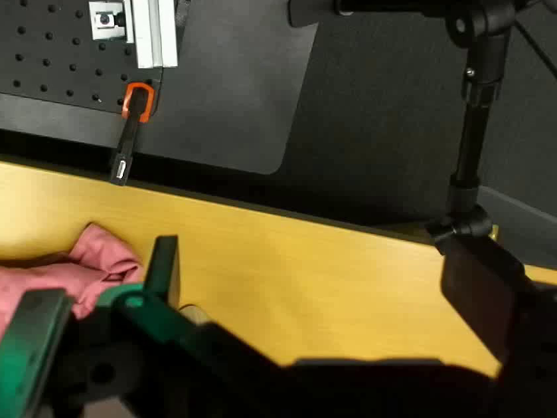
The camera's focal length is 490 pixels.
Prompt: What is the distance between the camera and the point at column 11, row 10 (centimetres)? Leave out the unit.
Response: 45.3

Prompt: Tell me by how much the point at column 437, row 198 is farther from the camera than the point at column 145, row 111. Answer in centimetres. Leave out the unit.
Response: 112.7

Prompt: Roughly how far is the point at column 39, row 57 from the point at column 540, row 119 in the actual scene (centimetres)? Leave out the unit.
Response: 154.7

Prompt: nearer the camera? the point at column 39, row 57 or the point at column 540, row 119
Response: point at column 39, row 57

Prompt: From the camera, how far is the point at column 396, row 127 (centimetres)? Leave out the unit.
Response: 152.2

Prompt: From the camera, how far is the point at column 135, row 325 (centimetres)? Leave out the unit.
Response: 10.3

